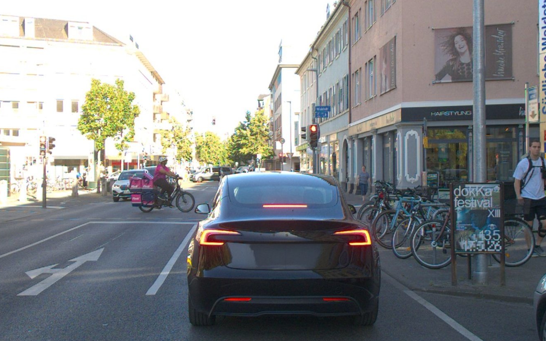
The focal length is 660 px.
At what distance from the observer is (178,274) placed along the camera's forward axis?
9.68 meters

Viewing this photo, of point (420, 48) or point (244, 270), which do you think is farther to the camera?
point (420, 48)

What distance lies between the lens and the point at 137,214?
2254 centimetres

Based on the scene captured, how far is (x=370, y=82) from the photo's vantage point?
34.5 meters

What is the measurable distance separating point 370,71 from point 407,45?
23.0 feet

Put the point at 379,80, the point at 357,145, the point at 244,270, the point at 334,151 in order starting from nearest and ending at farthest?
the point at 244,270 < the point at 379,80 < the point at 357,145 < the point at 334,151

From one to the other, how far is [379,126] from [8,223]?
17605 mm

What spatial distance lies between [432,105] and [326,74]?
23868 millimetres

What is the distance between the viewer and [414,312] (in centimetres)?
713

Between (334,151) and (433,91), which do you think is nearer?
(433,91)

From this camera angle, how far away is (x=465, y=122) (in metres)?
26.8

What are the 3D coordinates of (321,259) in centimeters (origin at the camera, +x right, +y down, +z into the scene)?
(41, 72, 569)

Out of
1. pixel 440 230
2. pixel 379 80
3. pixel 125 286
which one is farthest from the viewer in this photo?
pixel 379 80

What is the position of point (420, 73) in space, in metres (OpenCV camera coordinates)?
(6.03, -3.79, 27.32)

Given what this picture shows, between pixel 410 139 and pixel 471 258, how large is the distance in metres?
18.6

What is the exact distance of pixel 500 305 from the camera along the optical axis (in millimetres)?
7439

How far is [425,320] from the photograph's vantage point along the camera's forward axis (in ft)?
22.4

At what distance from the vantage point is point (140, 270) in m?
9.77

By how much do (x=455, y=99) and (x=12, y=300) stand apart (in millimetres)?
22168

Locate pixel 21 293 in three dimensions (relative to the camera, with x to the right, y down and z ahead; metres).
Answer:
(-3.11, 1.45, 8.16)

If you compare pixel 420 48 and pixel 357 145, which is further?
pixel 357 145

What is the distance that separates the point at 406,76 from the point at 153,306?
21.9 meters

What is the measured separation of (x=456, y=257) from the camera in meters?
9.97
